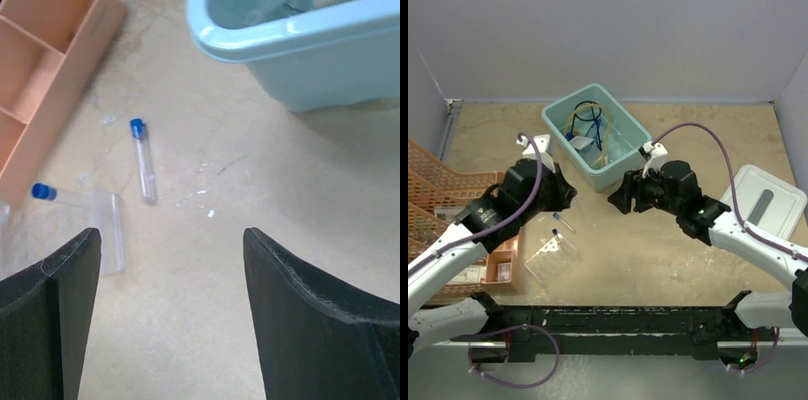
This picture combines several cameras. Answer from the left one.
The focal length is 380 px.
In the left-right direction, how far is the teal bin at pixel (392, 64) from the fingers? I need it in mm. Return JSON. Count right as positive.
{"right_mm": 127}
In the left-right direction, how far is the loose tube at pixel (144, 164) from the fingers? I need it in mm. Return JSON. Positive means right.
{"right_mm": -29}
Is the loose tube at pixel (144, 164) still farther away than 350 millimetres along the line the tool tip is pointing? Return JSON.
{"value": false}
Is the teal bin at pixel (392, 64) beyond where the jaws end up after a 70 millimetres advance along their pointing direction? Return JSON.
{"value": true}
